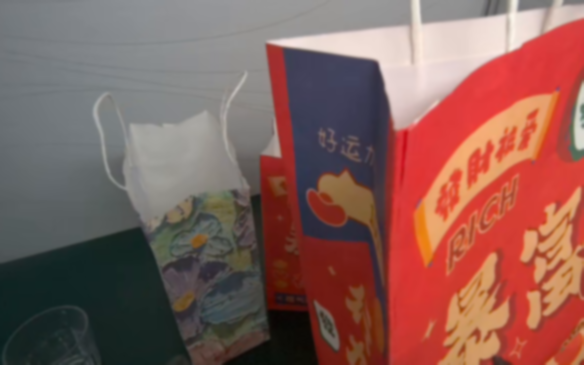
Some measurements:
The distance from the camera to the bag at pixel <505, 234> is 151 mm.
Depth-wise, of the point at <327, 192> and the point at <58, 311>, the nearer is the point at <327, 192>.
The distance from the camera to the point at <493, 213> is 140 mm.
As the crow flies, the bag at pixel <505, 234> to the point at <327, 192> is 88 mm.
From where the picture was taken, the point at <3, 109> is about 568 mm away.
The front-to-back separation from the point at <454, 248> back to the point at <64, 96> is 457 mm.
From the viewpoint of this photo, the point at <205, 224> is 369 mm away.
